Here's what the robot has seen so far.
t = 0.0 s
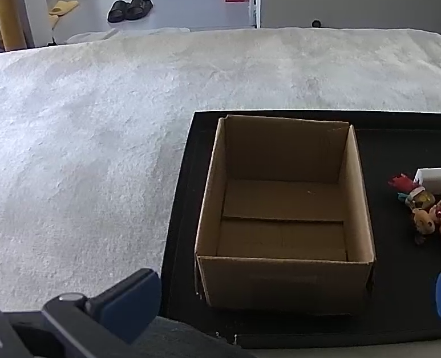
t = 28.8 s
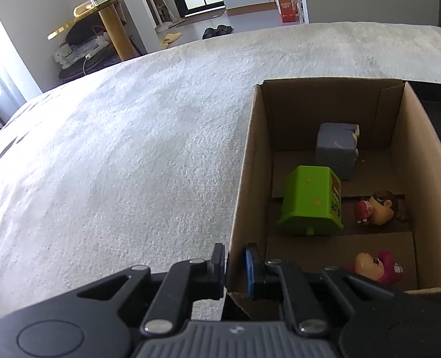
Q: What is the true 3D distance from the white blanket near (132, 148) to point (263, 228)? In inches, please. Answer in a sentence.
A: That's roughly 10.5 inches.
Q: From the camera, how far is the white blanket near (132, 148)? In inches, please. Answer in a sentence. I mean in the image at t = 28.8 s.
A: It's 15.3 inches away.
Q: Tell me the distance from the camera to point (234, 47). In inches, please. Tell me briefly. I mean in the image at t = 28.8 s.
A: Estimated at 22.3 inches.
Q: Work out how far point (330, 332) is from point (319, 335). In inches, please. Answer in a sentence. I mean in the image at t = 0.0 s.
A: They're about 0.8 inches apart.
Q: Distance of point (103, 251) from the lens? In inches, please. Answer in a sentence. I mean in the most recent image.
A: The camera is 11.0 inches from point (103, 251).
